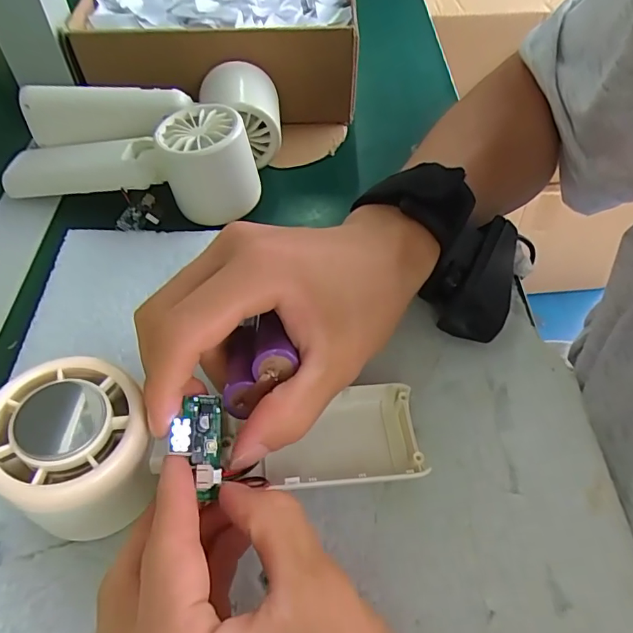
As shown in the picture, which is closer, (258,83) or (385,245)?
(385,245)

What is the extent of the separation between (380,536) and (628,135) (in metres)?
0.259

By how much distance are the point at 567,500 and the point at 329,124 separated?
30.5cm

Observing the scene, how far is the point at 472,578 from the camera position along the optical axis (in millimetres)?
192

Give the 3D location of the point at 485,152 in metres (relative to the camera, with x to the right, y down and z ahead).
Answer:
(0.096, -0.093, 0.278)

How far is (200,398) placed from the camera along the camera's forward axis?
19.1 cm

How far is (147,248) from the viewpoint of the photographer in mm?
296

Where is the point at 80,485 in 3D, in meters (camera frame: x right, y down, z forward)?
(-0.078, 0.056, 0.162)

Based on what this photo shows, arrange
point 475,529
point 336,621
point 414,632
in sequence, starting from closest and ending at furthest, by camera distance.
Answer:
point 336,621
point 414,632
point 475,529

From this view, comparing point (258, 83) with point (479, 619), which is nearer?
point (479, 619)

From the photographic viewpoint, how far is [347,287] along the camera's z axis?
0.603 ft

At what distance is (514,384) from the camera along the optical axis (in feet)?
0.797

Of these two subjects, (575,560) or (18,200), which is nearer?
(575,560)

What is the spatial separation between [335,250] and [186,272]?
0.190 ft

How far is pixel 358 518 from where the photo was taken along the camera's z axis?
20.7 cm

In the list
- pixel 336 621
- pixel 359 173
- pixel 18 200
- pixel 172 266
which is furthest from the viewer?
pixel 359 173

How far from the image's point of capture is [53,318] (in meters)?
0.261

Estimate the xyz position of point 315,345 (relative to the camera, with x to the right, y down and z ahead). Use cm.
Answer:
(0.0, 1.1, 18.2)

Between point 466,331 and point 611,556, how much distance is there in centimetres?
11.2

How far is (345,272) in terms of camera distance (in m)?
0.187

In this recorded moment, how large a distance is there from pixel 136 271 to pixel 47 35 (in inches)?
7.18

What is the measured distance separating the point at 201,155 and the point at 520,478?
232mm

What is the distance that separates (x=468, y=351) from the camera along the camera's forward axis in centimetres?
25.8
